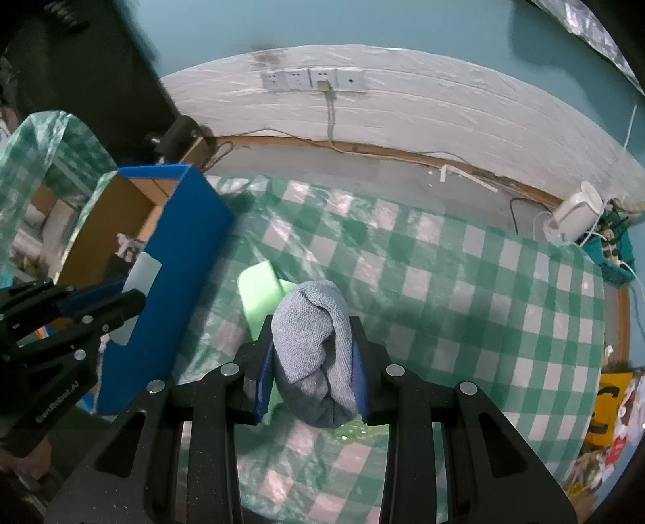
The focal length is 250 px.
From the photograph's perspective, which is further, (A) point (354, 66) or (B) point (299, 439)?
(A) point (354, 66)

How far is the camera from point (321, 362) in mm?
85

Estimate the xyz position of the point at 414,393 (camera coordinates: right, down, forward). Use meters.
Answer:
(0.030, 0.039, 0.061)

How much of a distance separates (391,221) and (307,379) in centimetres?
24.0

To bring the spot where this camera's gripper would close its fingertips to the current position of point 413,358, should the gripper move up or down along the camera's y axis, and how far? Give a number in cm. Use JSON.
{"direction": "down", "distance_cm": 6.8}

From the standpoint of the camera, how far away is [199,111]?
2.789 ft

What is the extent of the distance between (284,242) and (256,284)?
0.203 feet

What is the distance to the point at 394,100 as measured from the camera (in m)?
0.60

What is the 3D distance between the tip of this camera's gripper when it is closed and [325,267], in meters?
0.16

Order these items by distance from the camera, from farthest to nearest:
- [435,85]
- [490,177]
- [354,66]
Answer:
[490,177]
[354,66]
[435,85]

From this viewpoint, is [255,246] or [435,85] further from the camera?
[435,85]

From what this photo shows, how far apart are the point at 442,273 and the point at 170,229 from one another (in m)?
0.30

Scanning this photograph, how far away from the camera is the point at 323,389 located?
0.283ft

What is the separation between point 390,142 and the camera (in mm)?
755

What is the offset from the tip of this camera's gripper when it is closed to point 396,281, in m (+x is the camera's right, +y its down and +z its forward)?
(0.094, -0.013, 0.140)

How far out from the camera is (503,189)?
0.67 meters

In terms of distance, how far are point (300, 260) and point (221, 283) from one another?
100mm

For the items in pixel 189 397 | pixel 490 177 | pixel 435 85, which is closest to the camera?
pixel 189 397

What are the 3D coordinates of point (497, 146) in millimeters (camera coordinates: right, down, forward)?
(590, -365, 565)

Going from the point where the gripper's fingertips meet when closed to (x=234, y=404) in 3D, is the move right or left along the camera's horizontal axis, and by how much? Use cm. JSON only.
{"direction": "left", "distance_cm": 2.4}

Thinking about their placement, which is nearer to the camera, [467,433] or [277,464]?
[467,433]

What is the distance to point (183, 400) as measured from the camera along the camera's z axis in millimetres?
61

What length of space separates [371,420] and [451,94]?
0.77 meters

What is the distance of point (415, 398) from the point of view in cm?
5.8

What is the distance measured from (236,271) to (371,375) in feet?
0.79

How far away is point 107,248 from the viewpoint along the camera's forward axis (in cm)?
32.7

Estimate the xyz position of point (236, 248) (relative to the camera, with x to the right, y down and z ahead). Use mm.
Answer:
(-93, -16, 298)
